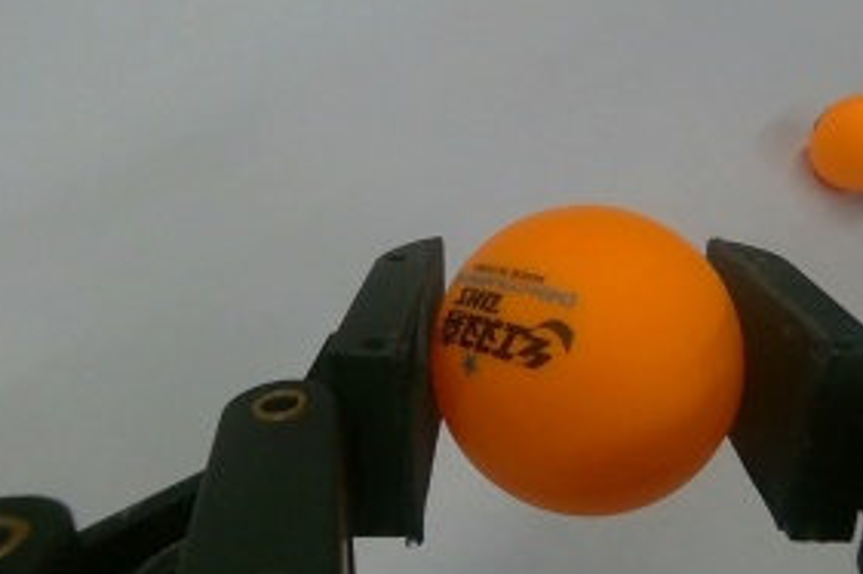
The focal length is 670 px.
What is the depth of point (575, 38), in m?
0.306
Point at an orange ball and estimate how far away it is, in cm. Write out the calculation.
Pixel: (861, 139)
Edge pixels: (861, 96), (861, 188)
Size in pixels = 188 − 96 = 92 px
Physical size ≈ 3.8 cm
Depth = focal length × physical size ÷ size in pixels = 670 × 3.8 ÷ 92 = 27.7 cm
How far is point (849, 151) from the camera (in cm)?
27.3
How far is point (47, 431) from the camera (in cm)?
18.4
